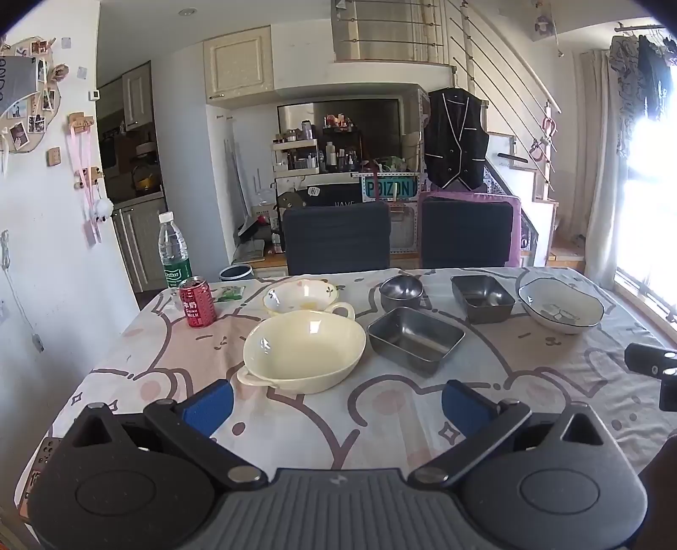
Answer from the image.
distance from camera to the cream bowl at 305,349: 1.7 ft
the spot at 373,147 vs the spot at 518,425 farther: The spot at 373,147
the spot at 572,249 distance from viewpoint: 7.9 ft
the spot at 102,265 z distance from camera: 3.3 ft
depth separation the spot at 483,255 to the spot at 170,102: 1.6 ft
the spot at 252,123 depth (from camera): 7.4 ft
